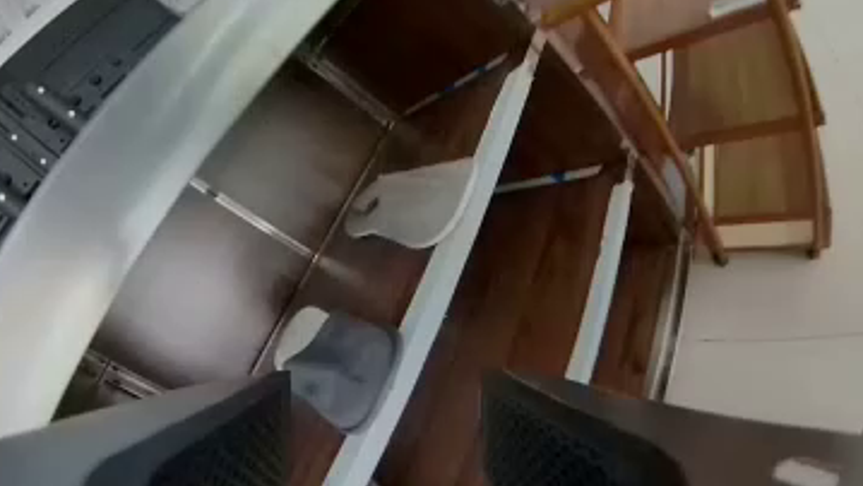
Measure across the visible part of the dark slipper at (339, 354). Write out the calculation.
Real size: about 9.5 cm
Endpoints: (313, 407), (357, 319)
Size in the image = sqrt((357 - 313)^2 + (407 - 319)^2) = 98 px
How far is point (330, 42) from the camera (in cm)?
67.6
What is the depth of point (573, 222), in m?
0.622
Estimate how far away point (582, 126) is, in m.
0.567
